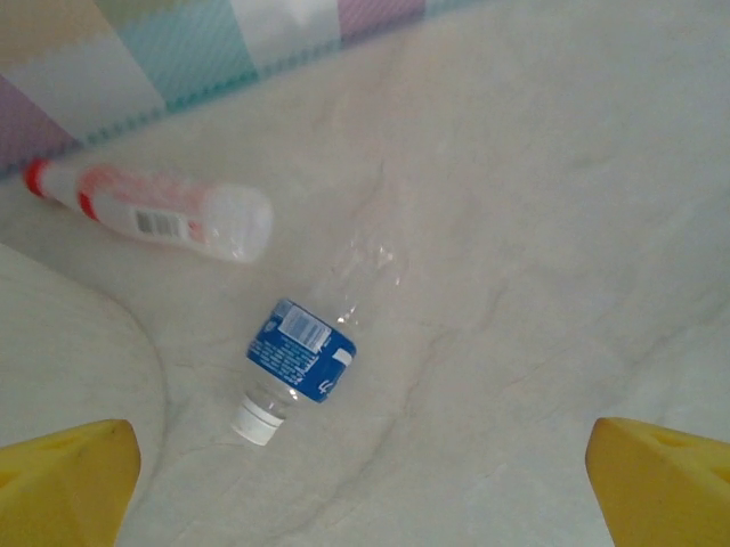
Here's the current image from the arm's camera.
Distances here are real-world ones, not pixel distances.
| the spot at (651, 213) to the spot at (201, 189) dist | 353mm. |
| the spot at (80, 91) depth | 361mm. |
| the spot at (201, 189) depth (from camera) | 314mm. |
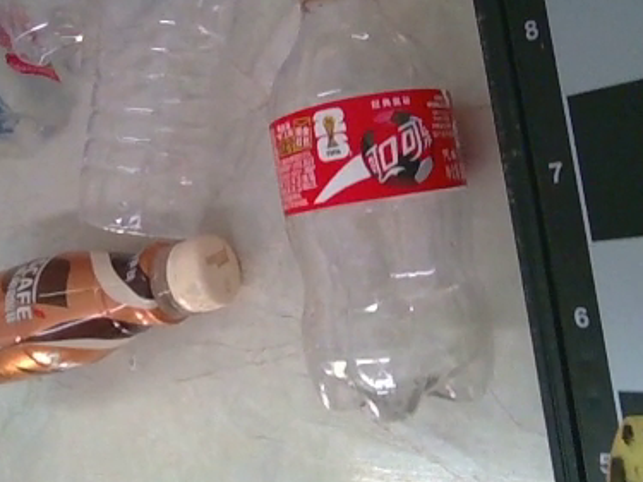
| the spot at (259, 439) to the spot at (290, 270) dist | 82mm. |
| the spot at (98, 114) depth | 271mm. |
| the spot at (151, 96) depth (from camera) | 269mm. |
